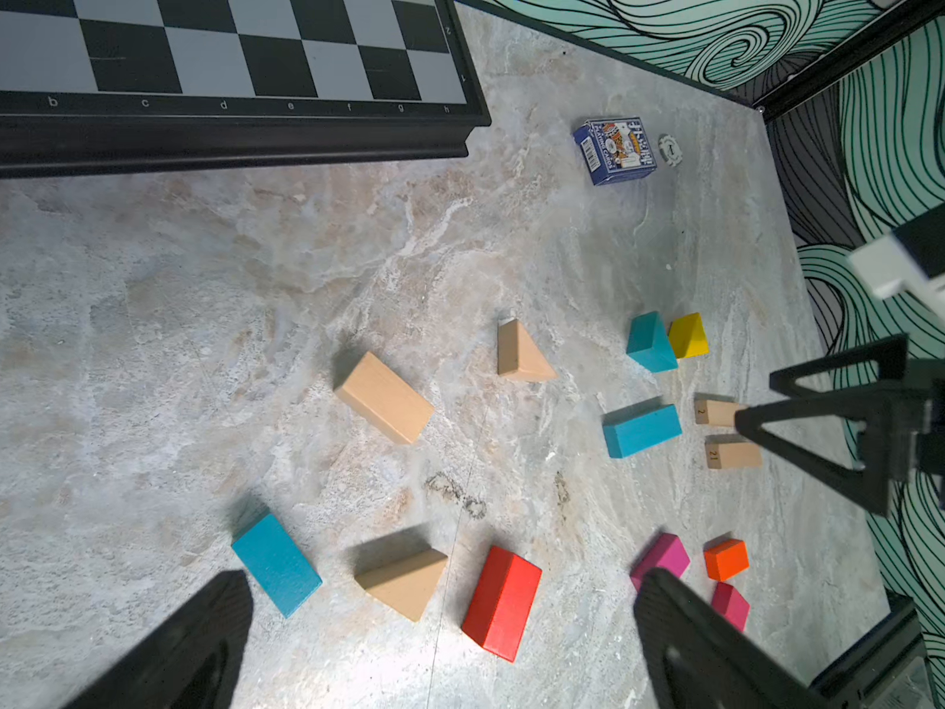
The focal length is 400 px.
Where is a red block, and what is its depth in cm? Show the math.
Position in the image: (500, 601)
Endpoints: (474, 593), (528, 613)
Span in the image = √((528 - 474)² + (613 - 593)²) = 58 px
Actual span ≈ 3.9 cm
Depth = focal length × actual span / span in the image = 400 × 3.9 / 58 = 26.9 cm
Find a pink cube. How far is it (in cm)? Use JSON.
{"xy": [665, 555], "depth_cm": 35.6}
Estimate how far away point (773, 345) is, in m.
0.52
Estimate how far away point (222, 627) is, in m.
0.08
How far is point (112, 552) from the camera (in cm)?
21.1
